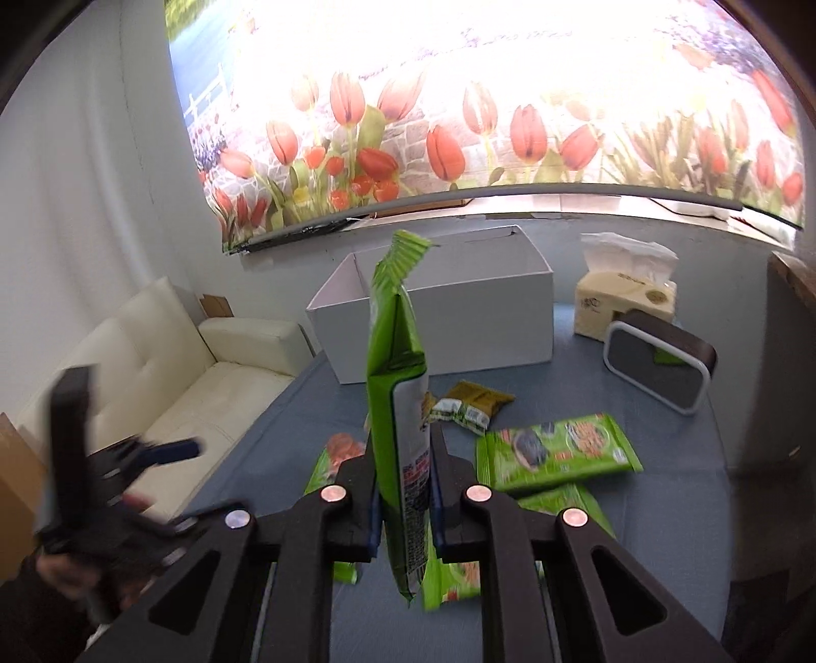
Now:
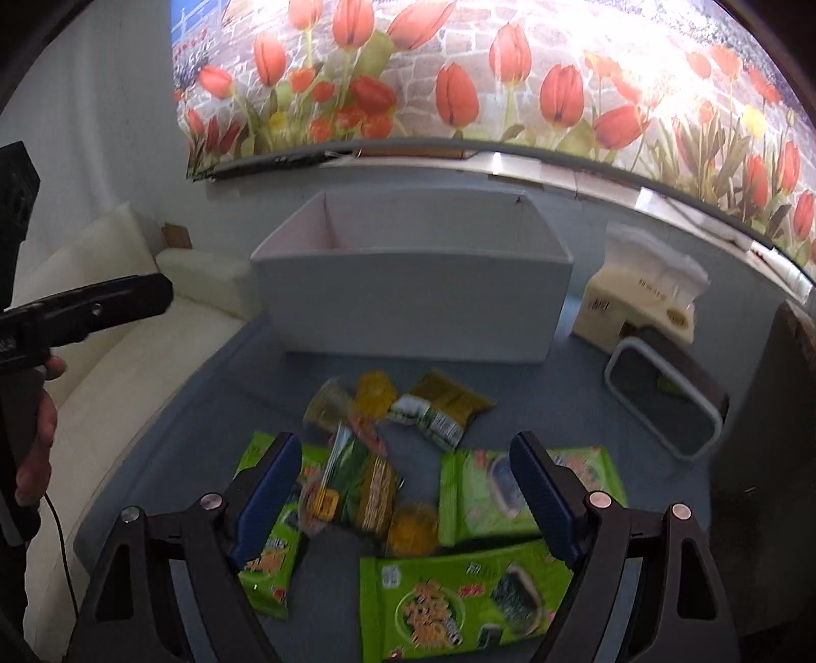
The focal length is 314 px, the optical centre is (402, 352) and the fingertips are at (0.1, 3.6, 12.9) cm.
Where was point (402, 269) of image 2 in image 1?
[424, 301]
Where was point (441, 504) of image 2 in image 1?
[478, 472]
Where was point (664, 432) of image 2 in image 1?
[664, 395]
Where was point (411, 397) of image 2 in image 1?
[446, 400]
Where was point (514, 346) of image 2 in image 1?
[523, 349]
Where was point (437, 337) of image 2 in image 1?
[461, 352]
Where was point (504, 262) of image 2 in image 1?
[498, 282]
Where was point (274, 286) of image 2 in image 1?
[326, 330]
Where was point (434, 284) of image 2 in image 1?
[450, 310]
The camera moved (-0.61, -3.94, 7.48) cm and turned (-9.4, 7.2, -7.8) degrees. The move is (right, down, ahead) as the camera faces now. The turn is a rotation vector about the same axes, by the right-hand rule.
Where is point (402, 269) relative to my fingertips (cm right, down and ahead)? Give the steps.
In image 1: (424, 301)
Lens distortion: too large to triangulate
Depth by eye ≈ 24.9 cm
Right of the camera ≈ 0.0 cm
Down from the camera ≈ -6.8 cm
Offset = (right, down, depth) − fingertips = (0.0, -6.8, 24.9) − (0.1, 3.6, 12.9) = (-0.1, -10.4, 12.0) cm
If I closed now, would that point be between the fingertips? no
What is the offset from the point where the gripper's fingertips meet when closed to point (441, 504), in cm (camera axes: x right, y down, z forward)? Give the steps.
In image 1: (478, 472)
Lens distortion: small
With the camera's turn undone = (478, 472) rotated by (9.4, -7.2, 7.8) degrees = (422, 420)
Parallax in y = 420 − 504 = -84 px
Pixels from centre = 420 − 352 = 68 px
Depth = (focal length × move down − pixels from centre × move ahead) ÷ parallax = (314 × (-3.94) − 68 × 7.48) ÷ (-84) = (-1237.16 − 508.64) ÷ (-84) = -1745.8 ÷ (-84) = 20.8 cm
Right of the camera ≈ 2.8 cm
Down from the camera ≈ 11.0 cm
Offset = (right, down, depth) − fingertips = (2.8, 11.0, 20.8) − (0.1, 3.6, 12.9) = (2.7, 7.4, 7.9) cm
If I closed now, would that point be between the fingertips? no
